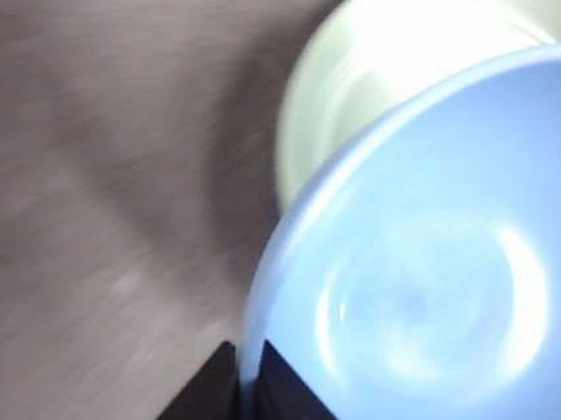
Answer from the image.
Q1. Which would the camera see as farther away: the spot at pixel 199,342 or the spot at pixel 433,181?
Options: the spot at pixel 433,181 | the spot at pixel 199,342
A1. the spot at pixel 199,342

Q2. Range to the spot at pixel 555,181?
Options: 6.0 inches | 13.0 inches | 27.9 inches | 2.8 inches
A2. 6.0 inches

Q3. Can you tell how far the spot at pixel 219,95 is from the camera?
Options: 50.9 inches | 5.0 inches | 10.8 inches | 23.5 inches
A3. 10.8 inches

